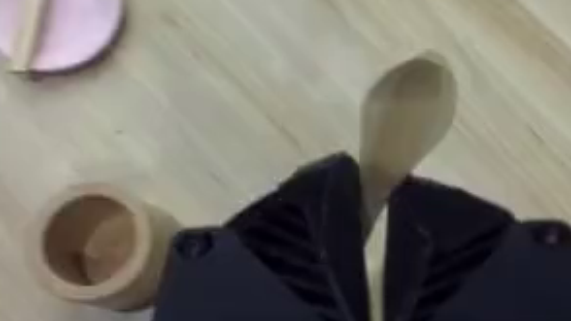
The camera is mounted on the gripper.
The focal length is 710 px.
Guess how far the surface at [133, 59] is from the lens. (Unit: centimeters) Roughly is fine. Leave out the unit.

44

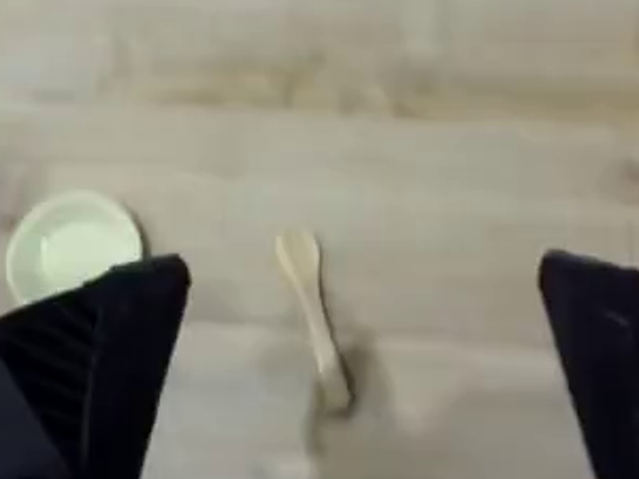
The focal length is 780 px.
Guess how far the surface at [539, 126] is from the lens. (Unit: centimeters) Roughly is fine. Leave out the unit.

47

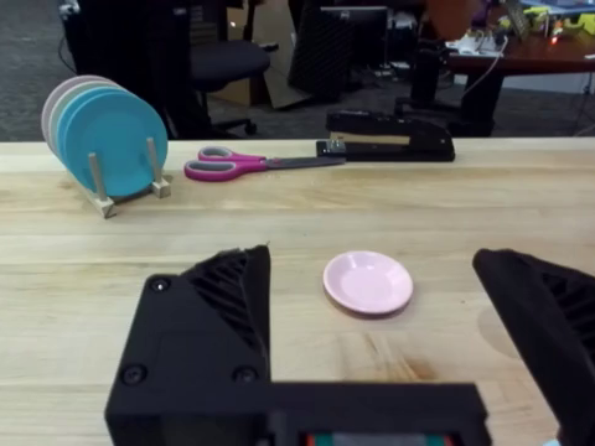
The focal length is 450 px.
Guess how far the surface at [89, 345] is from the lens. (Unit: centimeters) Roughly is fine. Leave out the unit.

35

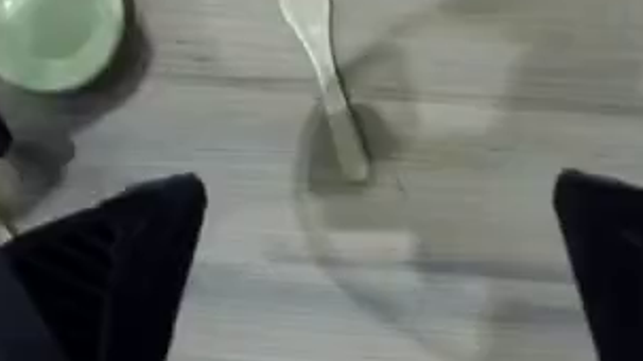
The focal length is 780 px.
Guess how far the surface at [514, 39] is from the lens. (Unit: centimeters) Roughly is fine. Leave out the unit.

38

